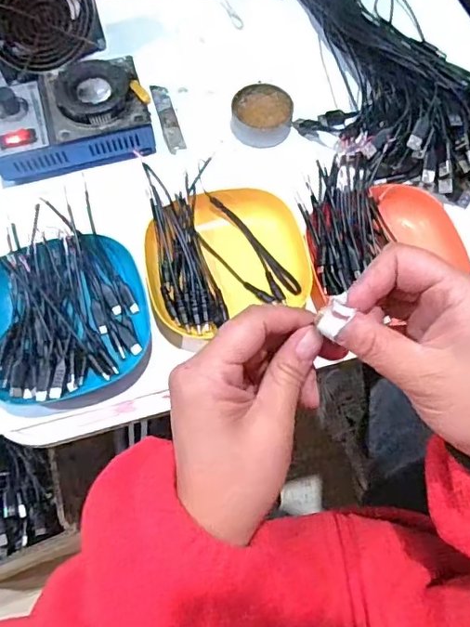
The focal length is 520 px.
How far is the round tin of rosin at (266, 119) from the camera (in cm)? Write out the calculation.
Endpoints: (261, 83), (261, 148)
Real size ≈ 6.9 cm
Size in the image = 148 - 83 = 65 px
Depth = focal length × real size / size in the image = 520 × 6.9 / 65 = 55.2 cm
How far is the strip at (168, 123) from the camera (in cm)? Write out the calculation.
Endpoints: (154, 85), (175, 153)
Real size ≈ 7.6 cm
Size in the image = √((175 - 154)² + (153 - 85)²) = 71 px
Depth = focal length × real size / size in the image = 520 × 7.6 / 71 = 55.7 cm
